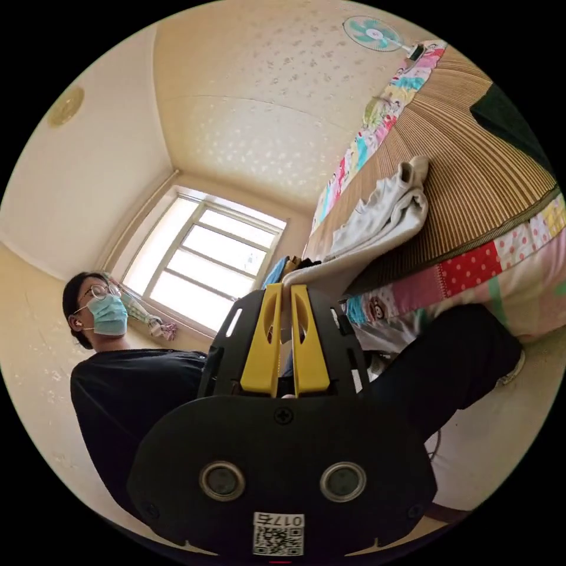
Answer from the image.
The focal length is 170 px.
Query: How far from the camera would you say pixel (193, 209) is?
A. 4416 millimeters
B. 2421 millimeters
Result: B
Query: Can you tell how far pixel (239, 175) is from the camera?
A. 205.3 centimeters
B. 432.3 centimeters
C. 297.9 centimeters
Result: A
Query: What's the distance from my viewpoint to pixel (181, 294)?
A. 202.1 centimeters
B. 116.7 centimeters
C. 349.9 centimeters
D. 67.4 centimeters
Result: A
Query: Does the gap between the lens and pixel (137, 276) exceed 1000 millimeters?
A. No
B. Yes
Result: B
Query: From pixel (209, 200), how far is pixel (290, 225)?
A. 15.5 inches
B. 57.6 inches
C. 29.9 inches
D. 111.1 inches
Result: B
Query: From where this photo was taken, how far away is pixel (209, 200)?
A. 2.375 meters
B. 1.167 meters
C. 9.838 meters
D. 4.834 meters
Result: A
